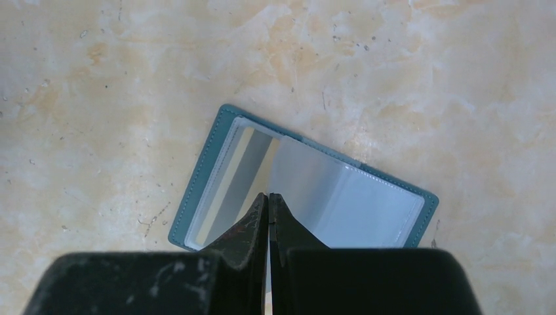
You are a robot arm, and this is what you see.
1. Could you estimate how far the spot at 17,203 is from the camera (centimetres)?
20.0 centimetres
2. Estimate depth: the spot at 370,118. [centimetres]
18.7 centimetres
3. Can you tell how far the spot at 233,175 is from the camera (centimetres)?
19.4 centimetres
4. What's the distance from my viewpoint to the spot at 524,225 (centimetres)?
19.2 centimetres
5. Looking at this photo, what's the depth of the spot at 43,18 (centimetres)?
18.5 centimetres
6. How far do you reckon the spot at 370,118 is from the spot at 531,62 (centimetres)?
10.8 centimetres
7. Work out how far the spot at 531,62 is from the camera's viewpoint. [centimetres]
18.0 centimetres
8. what depth is the spot at 73,243 at
[centimetres]
20.3 centimetres
